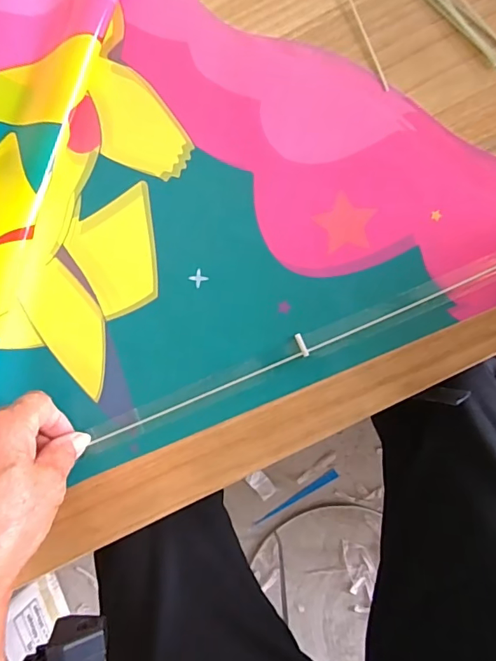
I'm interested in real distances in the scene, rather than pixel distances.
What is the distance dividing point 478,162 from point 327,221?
118 millimetres

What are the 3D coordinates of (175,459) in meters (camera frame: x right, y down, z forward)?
(-0.051, 0.091, 0.323)

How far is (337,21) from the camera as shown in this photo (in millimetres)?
348

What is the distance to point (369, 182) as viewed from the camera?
33.4 centimetres

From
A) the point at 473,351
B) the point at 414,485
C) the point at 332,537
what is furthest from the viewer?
the point at 332,537

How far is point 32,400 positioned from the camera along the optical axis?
28.9cm

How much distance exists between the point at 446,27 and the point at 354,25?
6.9 centimetres

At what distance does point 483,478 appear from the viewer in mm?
352

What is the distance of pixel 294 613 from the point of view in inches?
32.19

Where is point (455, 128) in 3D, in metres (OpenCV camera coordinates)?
(0.152, -0.149, 0.337)

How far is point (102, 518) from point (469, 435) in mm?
286

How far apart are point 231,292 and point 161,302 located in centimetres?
5.2

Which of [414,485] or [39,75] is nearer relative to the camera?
[39,75]

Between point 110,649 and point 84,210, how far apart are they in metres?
0.33

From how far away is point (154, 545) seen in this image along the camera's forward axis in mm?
342

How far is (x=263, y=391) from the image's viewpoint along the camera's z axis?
1.067ft

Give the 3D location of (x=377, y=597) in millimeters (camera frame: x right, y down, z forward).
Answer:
(110, 227, 391)

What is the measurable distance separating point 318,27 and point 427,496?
378mm

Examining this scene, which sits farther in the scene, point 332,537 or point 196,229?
point 332,537

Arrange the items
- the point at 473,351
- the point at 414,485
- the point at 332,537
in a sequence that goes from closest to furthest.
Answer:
the point at 473,351, the point at 414,485, the point at 332,537

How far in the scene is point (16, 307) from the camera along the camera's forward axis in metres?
0.33

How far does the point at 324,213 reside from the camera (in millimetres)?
333
